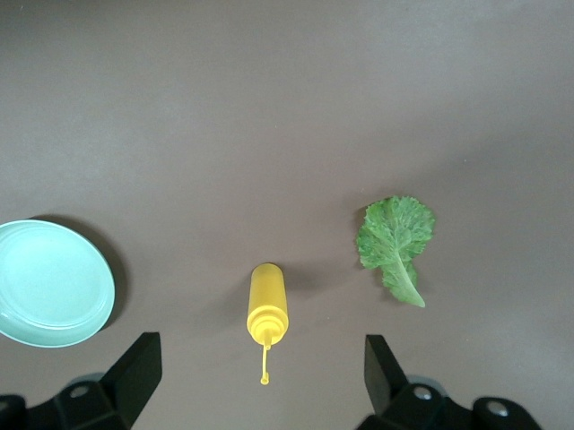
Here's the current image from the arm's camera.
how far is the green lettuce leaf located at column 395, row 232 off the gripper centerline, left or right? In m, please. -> right 0.168 meters
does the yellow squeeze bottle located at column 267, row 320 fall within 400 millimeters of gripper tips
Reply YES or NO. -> YES
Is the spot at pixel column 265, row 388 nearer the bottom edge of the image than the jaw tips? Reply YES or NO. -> YES
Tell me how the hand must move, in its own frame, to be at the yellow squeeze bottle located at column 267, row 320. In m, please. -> left 0.011 meters, down 0.080 meters and forward 0.212 meters
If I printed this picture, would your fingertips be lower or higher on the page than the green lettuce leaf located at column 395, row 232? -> lower
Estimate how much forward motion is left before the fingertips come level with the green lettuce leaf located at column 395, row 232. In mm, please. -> 335 millimeters
